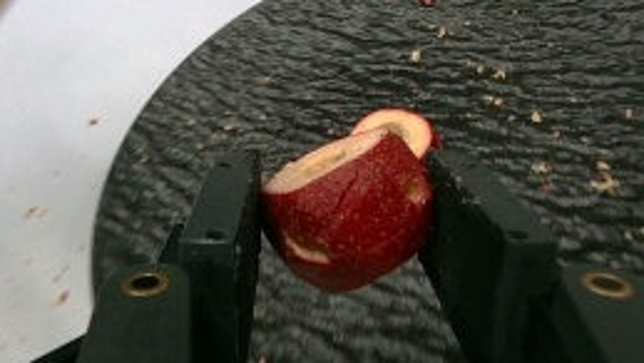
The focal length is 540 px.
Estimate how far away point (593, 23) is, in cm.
18.1
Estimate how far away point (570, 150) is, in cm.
16.3
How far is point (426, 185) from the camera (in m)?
0.092
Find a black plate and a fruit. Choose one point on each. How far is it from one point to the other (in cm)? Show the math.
Black plate: at (545, 38), depth ≈ 18.8 cm
Fruit: at (346, 200), depth ≈ 8.7 cm
Gap across the image ≈ 9.2 cm
Depth gap = 18.8 − 8.7 = 10.1 cm
Total distance = √(gap across the image² + depth gap²) = √(9.2² + 10.1²) = 13.7 cm
